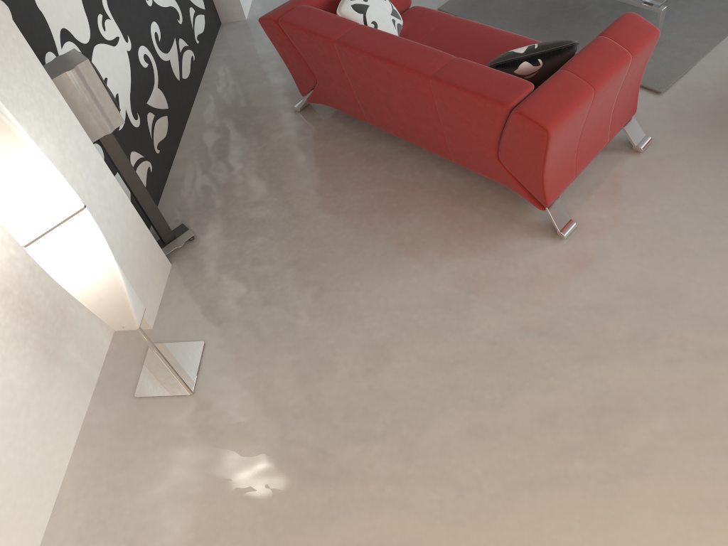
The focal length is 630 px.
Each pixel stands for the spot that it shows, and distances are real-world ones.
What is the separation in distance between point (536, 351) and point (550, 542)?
763 mm

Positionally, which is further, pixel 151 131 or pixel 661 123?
pixel 151 131

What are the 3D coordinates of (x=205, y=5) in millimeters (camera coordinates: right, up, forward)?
(-1141, 1923, 4529)

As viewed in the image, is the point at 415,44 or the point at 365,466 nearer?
the point at 365,466

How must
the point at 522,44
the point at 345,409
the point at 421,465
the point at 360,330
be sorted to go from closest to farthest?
the point at 421,465 → the point at 345,409 → the point at 360,330 → the point at 522,44

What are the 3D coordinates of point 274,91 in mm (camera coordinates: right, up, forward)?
(-591, 1194, 4143)

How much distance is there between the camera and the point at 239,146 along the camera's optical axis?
384 centimetres

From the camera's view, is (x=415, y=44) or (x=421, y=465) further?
(x=415, y=44)

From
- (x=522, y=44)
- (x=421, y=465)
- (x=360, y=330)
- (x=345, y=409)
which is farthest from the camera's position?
(x=522, y=44)

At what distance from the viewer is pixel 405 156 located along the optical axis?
353 centimetres

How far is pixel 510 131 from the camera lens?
2.63 meters

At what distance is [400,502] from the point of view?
2.35 meters

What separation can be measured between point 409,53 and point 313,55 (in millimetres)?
639

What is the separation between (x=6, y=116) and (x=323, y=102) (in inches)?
83.1

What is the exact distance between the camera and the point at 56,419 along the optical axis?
8.63 feet

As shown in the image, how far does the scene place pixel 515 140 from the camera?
2.65 m

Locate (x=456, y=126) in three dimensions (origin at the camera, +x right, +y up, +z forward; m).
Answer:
(0.42, 0.67, 2.88)

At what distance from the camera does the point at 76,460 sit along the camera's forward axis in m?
2.69

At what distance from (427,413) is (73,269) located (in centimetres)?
143

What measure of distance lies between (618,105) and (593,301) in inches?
38.7

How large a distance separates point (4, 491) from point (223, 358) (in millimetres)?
976

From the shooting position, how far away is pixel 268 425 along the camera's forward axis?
8.65 ft

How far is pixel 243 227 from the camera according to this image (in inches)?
134
